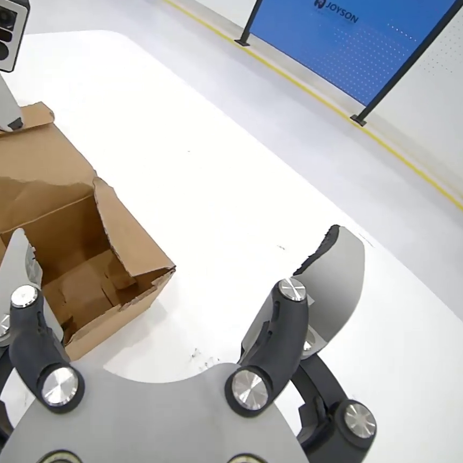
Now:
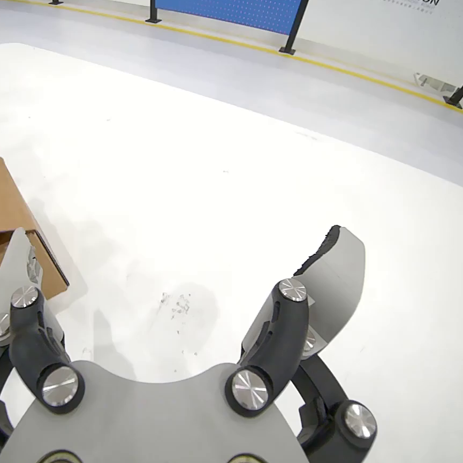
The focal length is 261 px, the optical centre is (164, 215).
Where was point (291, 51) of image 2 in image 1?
[362, 122]
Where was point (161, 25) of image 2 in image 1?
[248, 51]
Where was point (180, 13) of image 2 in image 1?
[270, 46]
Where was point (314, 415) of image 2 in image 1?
on the gripper
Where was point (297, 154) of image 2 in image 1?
hidden
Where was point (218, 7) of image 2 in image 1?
[308, 53]
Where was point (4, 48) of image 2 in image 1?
[112, 39]
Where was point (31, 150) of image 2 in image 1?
[113, 160]
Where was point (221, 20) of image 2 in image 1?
[306, 66]
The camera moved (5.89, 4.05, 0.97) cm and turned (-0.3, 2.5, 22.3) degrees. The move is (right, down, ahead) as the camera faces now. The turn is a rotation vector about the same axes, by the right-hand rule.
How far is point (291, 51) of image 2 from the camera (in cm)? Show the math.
Match in image 1: (362, 122)
Lens distortion: too large to triangulate
Depth ≈ 210.3 cm
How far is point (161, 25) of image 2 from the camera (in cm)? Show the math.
Match in image 1: (248, 51)
Lens distortion: too large to triangulate
Depth ≈ 251.5 cm
